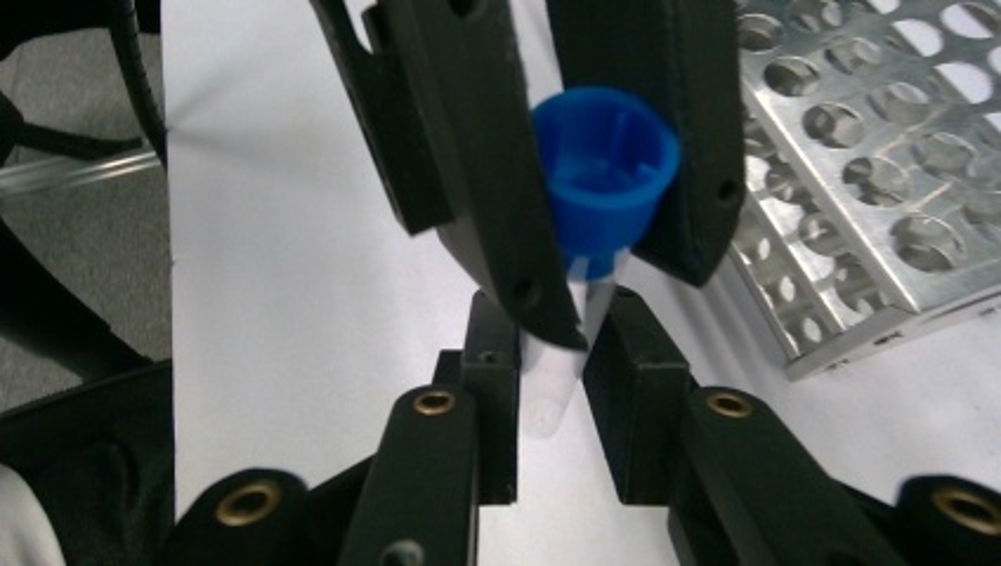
In the real world, how wide is the blue cap? Answer: 11 mm
How far into the scene is the blue cap, counting from the camera? Answer: 50 mm
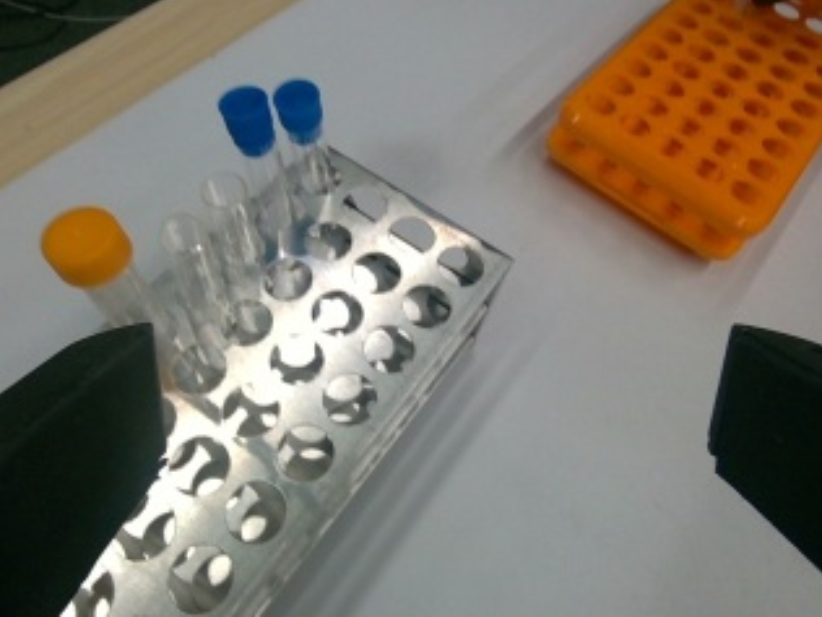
In the real world, how wide is the orange cap? Answer: 19 mm
How far into the scene is the orange cap, counting from the camera? Answer: 150 mm
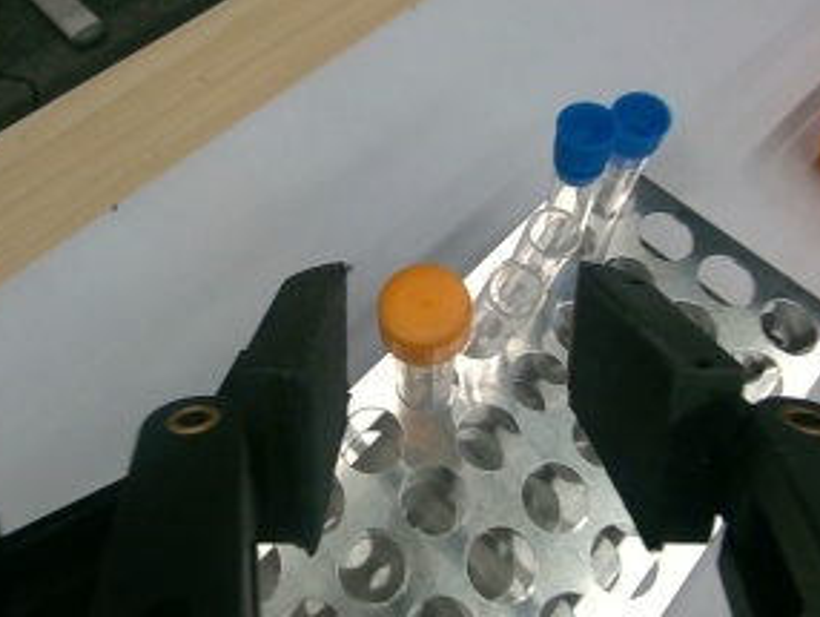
How far into the scene is the orange cap, counting from the camera? Answer: 137 mm
